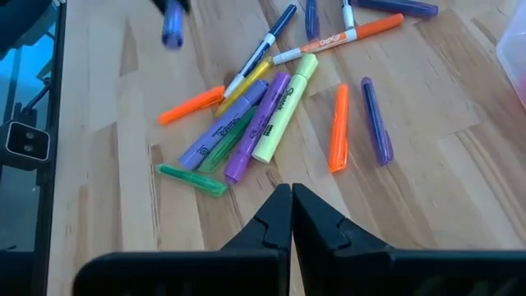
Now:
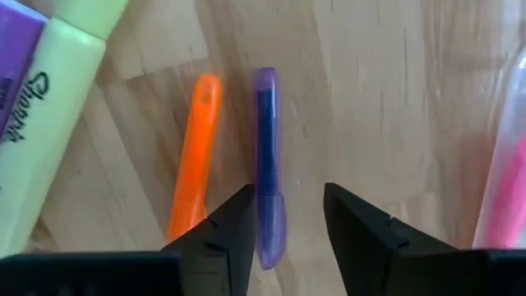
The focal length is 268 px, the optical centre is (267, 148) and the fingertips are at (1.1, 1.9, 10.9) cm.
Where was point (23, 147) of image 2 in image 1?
[282, 111]
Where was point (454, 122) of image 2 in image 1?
[477, 84]
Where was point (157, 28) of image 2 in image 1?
[322, 77]
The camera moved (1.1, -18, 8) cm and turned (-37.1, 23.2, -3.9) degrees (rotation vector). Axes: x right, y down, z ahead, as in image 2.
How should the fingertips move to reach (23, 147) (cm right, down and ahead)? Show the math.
In image 1: (282, 111)
Lens distortion: small
Without the rotation = (282, 111) rotated by (37.1, -23.2, 3.9) degrees = (159, -139)
Parallax in y = -139 − 147 = -286 px
Pixels from centre = -139 − 148 = -287 px
Depth = (focal length × move down − pixels from centre × move ahead) ÷ parallax = (268 × (-18) − (-287) × 8) ÷ (-286) = (-4824 − (-2296)) ÷ (-286) = -2528 ÷ (-286) = 8.8 cm
Right of the camera = (x − centre x) × depth ÷ focal length = (23 − 267) × 8.8 ÷ 268 = -8.0 cm
Down from the camera = (y − centre y) × depth ÷ focal length = (147 − 148) × 8.8 ÷ 268 = 0.0 cm
From the fingertips = (right, down, depth) − fingertips = (-8.0, 0.0, 8.8) − (1.1, 1.9, 10.9) = (-9.1, -1.9, -2.1) cm
Between the fingers? no
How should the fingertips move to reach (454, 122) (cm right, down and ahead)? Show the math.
In image 1: (477, 84)
Lens distortion: small
Without the rotation = (477, 84) rotated by (37.1, -23.2, 3.9) degrees = (394, -105)
Parallax in y = -105 − 122 = -227 px
Pixels from centre = -105 − 148 = -253 px
Depth = (focal length × move down − pixels from centre × move ahead) ÷ parallax = (268 × (-18) − (-253) × 8) ÷ (-227) = (-4824 − (-2024)) ÷ (-227) = -2800 ÷ (-227) = 12.3 cm
Right of the camera = (x − centre x) × depth ÷ focal length = (454 − 267) × 12.3 ÷ 268 = 8.6 cm
Down from the camera = (y − centre y) × depth ÷ focal length = (122 − 148) × 12.3 ÷ 268 = -1.2 cm
From the fingertips = (right, down, depth) − fingertips = (8.6, -1.2, 12.3) − (1.1, 1.9, 10.9) = (7.5, -3.1, 1.4) cm
Between the fingers? no
